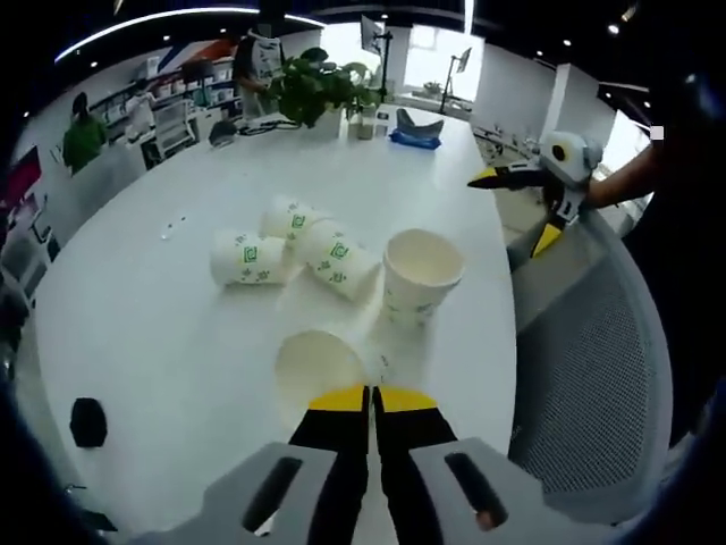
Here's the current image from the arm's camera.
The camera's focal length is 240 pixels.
Q1. Can you see the potted green plant? True or false?
A1. true

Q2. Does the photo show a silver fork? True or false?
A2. false

Q3. Is the camera more than 0.3 metres away from the spot at (227, 372)? True or false?
A3. false

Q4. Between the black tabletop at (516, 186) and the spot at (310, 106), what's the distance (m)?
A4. There isn't a black tabletop in this view.

